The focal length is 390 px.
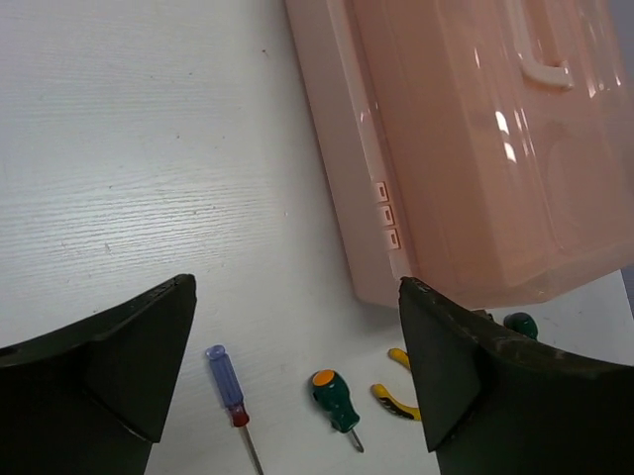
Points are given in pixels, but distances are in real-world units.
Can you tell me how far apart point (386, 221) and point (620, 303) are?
59.4 centimetres

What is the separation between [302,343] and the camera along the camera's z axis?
38.6 centimetres

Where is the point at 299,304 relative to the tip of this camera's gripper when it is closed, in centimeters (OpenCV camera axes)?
(-0.4, 4.6, 24.1)

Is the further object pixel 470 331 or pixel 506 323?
pixel 506 323

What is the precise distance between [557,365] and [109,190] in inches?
13.47

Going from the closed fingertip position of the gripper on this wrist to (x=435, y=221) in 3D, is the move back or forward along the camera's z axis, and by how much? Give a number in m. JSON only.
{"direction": "forward", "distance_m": 0.134}

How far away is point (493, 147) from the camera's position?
0.250 m

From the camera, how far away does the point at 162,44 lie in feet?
1.197

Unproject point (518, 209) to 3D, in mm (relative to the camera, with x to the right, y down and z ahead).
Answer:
(136, -21, 251)

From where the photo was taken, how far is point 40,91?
0.314m

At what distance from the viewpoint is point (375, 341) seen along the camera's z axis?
425 millimetres

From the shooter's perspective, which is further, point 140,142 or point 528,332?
point 528,332

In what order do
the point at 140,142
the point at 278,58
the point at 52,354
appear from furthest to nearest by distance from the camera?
the point at 278,58
the point at 140,142
the point at 52,354

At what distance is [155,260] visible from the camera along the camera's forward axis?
0.335 metres

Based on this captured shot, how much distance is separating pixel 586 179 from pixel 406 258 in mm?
142

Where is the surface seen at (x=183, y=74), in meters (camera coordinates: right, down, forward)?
(-0.120, -0.160, 0.370)

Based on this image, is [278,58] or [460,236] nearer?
[460,236]

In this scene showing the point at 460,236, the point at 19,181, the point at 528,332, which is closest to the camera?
the point at 460,236

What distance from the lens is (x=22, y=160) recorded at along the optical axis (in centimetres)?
30.1

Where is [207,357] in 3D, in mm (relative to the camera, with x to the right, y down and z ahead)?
(-90, 103, 343)

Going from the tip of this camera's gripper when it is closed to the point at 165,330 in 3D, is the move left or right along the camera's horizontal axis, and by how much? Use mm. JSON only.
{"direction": "left", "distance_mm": 39}

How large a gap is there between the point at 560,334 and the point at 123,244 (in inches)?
23.57

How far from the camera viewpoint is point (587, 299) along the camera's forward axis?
2.018ft

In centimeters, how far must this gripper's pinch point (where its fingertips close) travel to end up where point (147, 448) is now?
7.1

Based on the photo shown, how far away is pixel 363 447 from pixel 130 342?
370mm

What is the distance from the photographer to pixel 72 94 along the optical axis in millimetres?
324

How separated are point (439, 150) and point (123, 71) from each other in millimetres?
282
